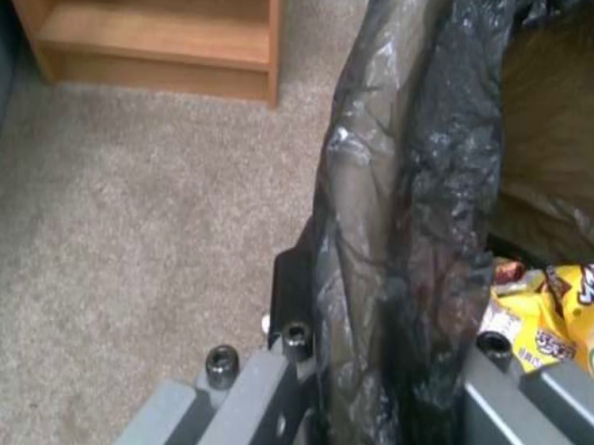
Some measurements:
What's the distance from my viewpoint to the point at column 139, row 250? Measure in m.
0.565 meters.

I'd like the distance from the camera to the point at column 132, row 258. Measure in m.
0.558 meters.

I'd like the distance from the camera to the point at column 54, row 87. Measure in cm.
70.7 centimeters.

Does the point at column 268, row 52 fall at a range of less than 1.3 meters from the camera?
Yes.

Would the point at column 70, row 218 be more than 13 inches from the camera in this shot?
Yes.

